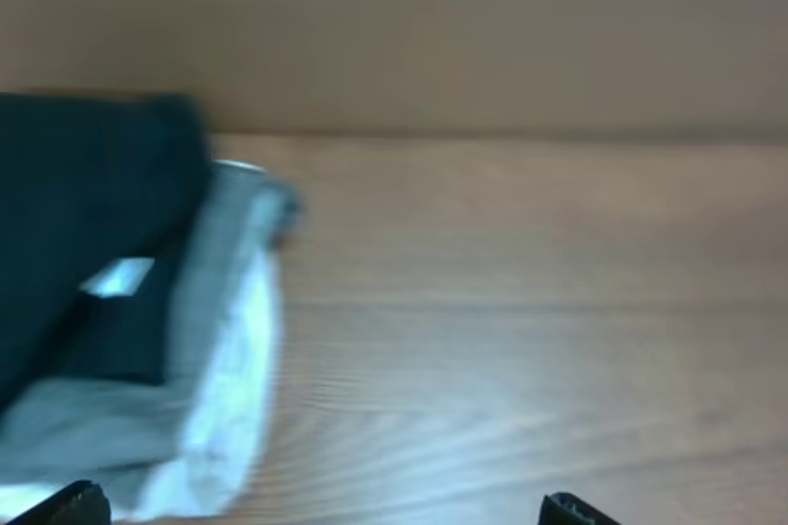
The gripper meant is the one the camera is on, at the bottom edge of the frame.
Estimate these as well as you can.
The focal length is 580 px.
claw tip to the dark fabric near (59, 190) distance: 30.2 centimetres
